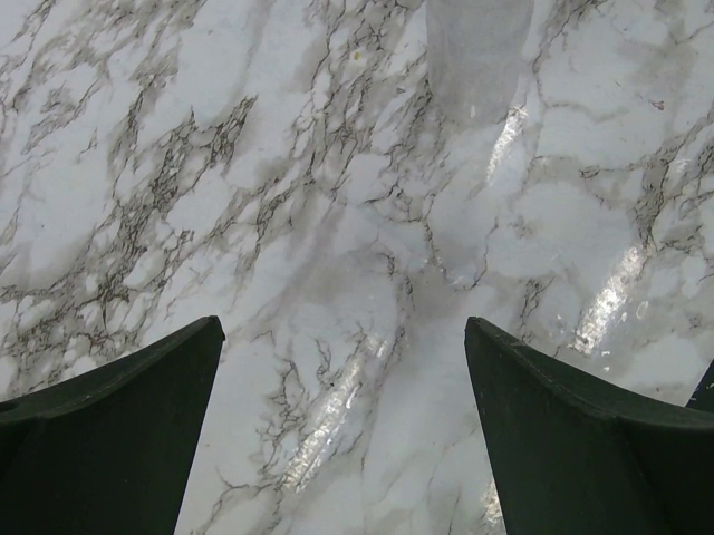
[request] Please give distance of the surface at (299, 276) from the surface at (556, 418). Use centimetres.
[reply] 25.6 cm
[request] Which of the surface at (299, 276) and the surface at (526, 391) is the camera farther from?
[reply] the surface at (299, 276)
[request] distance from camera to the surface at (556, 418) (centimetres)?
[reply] 8.2 cm
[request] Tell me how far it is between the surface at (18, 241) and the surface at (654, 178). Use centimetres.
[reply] 50.1 cm
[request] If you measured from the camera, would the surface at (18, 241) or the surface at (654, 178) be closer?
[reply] the surface at (654, 178)
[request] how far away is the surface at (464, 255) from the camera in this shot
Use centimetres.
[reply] 30.7 cm
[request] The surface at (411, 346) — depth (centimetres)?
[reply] 30.1 cm
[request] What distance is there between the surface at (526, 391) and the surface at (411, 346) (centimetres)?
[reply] 20.6 cm
